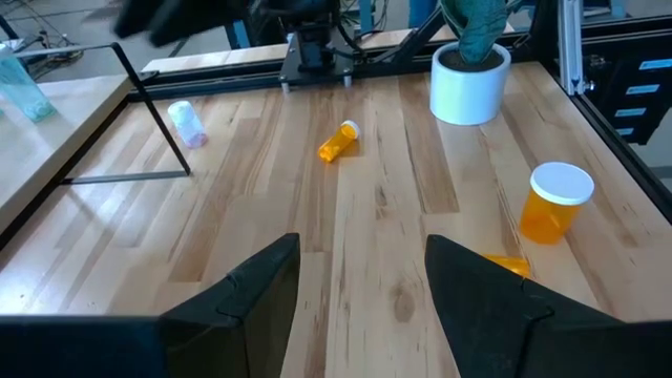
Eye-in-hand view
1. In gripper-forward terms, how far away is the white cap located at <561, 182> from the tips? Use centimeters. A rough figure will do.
18 cm
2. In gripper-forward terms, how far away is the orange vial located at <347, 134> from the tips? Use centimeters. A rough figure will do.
36 cm
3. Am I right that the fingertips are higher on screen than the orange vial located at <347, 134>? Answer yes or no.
No
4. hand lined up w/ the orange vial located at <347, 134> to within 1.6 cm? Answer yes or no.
No
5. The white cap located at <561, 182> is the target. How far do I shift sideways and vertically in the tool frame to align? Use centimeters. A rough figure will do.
Right 18 cm and down 3 cm
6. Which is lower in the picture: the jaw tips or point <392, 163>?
The jaw tips
